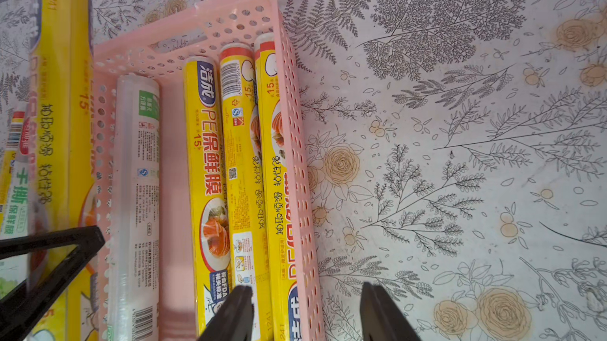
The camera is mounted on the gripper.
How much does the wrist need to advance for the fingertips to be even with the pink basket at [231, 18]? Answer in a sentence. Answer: Moving straight along its axis, the tool tip reaches the level of the pink basket at [231, 18] after 9.0 in.
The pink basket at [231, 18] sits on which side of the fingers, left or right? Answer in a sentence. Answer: Relative to the gripper, the pink basket at [231, 18] is on the left.
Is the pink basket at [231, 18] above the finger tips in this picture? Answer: Yes.
